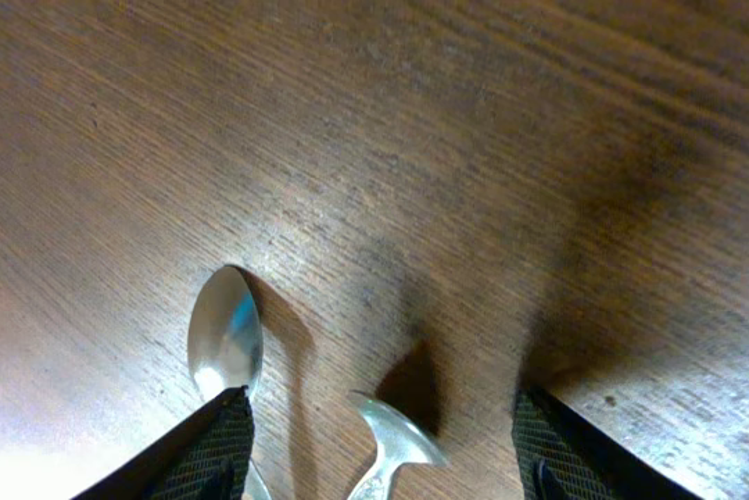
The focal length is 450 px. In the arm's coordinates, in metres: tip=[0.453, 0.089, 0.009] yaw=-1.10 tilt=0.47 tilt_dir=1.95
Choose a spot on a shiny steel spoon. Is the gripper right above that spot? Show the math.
Shiny steel spoon: at (224, 327)
Going straight down, the gripper lands at: (412, 369)
Offset right in the image ≈ -0.054 m
Offset up in the image ≈ -0.002 m
Image right, in the arm's axes = (cos(yaw), sin(yaw)) = (cos(-1.10), sin(-1.10)) = (0.454, -0.891)
Image up, in the arm's axes = (-sin(yaw), cos(yaw)) = (0.891, 0.454)
Move = offset right × image right + offset up × image up = -0.054 × (0.454, -0.891) + (-0.002) × (0.891, 0.454) = (-0.026, 0.047) m
New position = tip + move = (0.453, 0.089) + (-0.026, 0.047) = (0.427, 0.136) m
Distance to move = √((-0.026)² + 0.047²) = 0.054 m
Lined up (within 0.02 m)? 0.054 ≥ 0.02, so no
